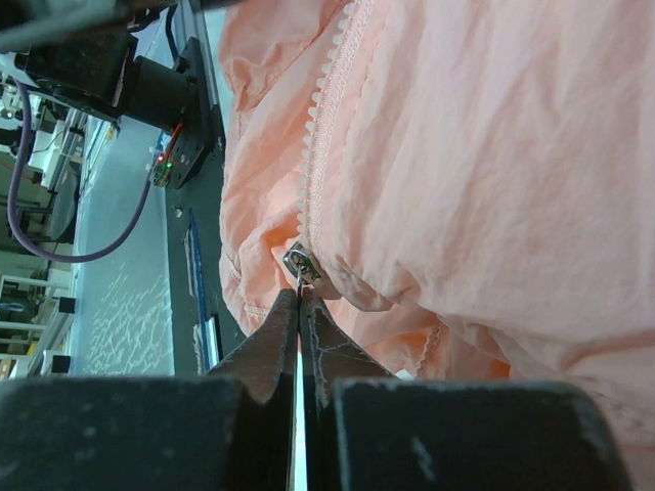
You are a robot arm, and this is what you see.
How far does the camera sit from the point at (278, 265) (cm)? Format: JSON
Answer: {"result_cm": 26.4}
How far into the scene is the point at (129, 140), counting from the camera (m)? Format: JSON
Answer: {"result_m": 0.678}
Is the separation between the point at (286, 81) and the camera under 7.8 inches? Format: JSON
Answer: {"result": false}
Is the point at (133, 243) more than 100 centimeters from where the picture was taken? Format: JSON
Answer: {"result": false}
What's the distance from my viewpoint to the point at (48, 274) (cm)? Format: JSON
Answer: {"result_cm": 426.6}
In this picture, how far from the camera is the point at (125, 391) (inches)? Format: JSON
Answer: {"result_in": 1.3}
